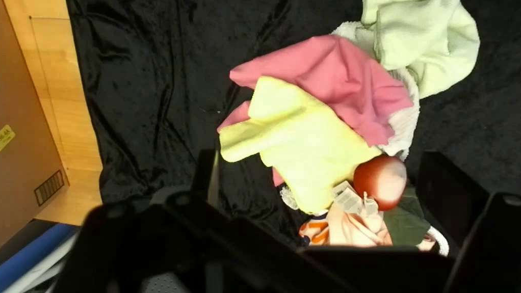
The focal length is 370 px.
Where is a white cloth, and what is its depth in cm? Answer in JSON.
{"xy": [417, 19], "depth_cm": 44.5}
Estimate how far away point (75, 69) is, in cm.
67.0
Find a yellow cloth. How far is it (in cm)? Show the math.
Pixel: (306, 144)
Endpoints: (248, 111), (341, 181)
Apparent size = sqrt((341 - 248)**2 + (181 - 111)**2) = 116 px
Real size ~ 16.5 cm
Depth = focal length * real size / apparent size = 370 * 16.5 / 116 = 52.6 cm
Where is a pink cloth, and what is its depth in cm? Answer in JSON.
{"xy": [322, 64], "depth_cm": 47.7}
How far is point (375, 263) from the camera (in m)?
0.09
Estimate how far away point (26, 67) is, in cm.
69.0
